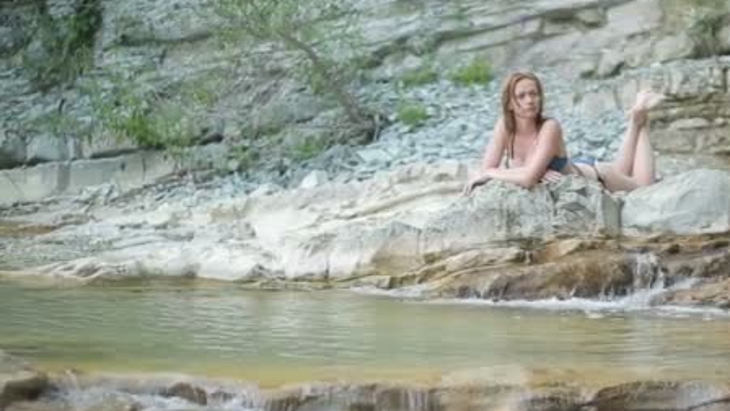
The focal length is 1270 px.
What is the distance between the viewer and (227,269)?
849 centimetres

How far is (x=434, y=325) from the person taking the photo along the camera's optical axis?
6.00 meters

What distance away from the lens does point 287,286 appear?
8.09 m

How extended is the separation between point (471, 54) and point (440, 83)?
612mm

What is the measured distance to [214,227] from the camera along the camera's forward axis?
10.5 meters

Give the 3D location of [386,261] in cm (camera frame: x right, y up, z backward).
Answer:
(14, -35, -799)

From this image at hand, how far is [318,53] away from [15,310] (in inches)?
298

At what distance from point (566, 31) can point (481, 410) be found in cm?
1075

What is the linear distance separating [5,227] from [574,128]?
5.71m

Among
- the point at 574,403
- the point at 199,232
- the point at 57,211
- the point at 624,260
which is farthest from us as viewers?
the point at 57,211

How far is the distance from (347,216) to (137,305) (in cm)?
299

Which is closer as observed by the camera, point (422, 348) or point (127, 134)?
point (422, 348)

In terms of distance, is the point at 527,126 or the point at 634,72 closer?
the point at 527,126

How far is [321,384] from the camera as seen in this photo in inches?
155

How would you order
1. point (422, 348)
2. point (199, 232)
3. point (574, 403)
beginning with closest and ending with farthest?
point (574, 403) → point (422, 348) → point (199, 232)

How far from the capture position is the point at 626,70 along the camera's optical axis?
1334 cm

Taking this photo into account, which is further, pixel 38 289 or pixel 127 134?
pixel 127 134

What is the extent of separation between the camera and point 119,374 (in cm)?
412

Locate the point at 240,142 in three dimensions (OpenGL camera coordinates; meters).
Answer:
(-1.33, 0.67, -13.54)

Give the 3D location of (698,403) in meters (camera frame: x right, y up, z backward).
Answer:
(1.02, -0.61, -3.85)

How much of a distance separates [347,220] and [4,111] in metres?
7.09

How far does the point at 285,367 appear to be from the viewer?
4475 millimetres

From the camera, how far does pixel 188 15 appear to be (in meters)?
15.3
